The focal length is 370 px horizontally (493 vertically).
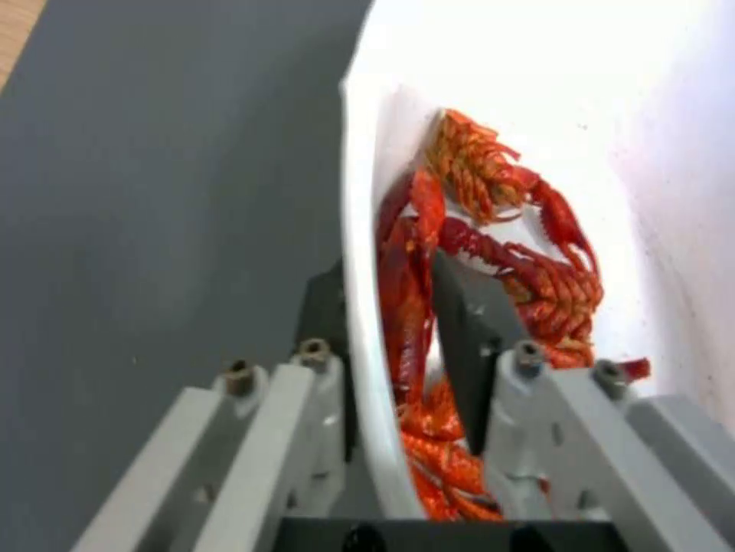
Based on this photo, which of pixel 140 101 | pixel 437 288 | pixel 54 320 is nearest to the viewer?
pixel 437 288

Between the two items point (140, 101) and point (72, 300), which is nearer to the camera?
point (72, 300)

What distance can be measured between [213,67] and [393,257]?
5.29 inches

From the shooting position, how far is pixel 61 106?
171mm

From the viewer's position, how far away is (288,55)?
0.20 m

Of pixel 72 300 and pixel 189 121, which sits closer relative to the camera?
pixel 72 300

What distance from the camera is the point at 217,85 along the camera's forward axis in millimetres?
191

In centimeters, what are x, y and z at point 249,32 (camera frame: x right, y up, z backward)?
(-6.5, 10.2, -20.4)

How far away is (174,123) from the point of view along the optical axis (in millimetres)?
181

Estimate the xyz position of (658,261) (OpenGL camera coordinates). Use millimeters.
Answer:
(151, 7, -190)

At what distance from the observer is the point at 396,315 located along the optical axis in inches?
4.99

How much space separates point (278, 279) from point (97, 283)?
7.6 centimetres

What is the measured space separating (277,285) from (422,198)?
0.07 meters

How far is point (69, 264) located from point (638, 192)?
10.63 inches

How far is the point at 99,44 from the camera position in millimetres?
183

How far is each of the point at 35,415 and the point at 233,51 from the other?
154 millimetres

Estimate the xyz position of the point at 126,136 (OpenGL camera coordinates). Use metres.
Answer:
(-0.115, 0.051, -0.174)

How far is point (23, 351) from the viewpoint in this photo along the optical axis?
145mm

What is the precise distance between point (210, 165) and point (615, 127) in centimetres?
20.1

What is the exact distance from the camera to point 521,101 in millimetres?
174

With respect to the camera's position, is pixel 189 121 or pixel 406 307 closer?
pixel 406 307

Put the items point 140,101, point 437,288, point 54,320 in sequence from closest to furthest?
point 437,288
point 54,320
point 140,101

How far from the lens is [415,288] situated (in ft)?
0.42
